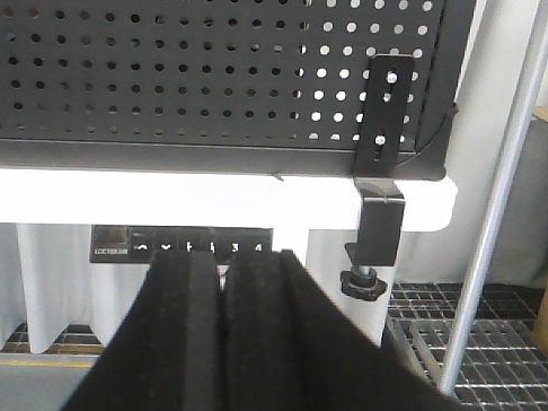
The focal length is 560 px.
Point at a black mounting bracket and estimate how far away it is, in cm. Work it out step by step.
Location: (374, 247)
Edge pixels: (365, 299), (394, 55)
Span in pixels = √((394 - 365)² + (299 - 55)²) = 246 px
Actual span ≈ 18.1 cm
Distance = focal length · actual span / span in pixels = 560 · 18.1 / 246 = 41.2 cm
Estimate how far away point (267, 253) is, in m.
0.109
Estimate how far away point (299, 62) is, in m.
0.385
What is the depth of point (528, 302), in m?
1.433
